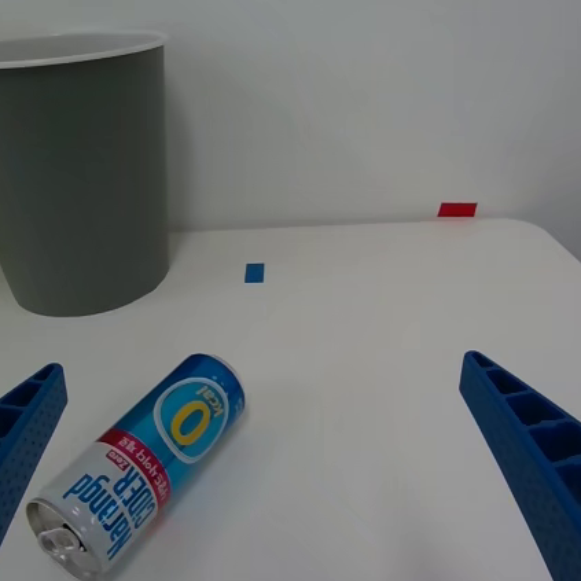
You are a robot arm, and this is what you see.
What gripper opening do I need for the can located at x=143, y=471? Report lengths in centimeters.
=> About 5.5 cm
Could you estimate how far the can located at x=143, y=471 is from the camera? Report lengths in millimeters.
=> About 285 mm
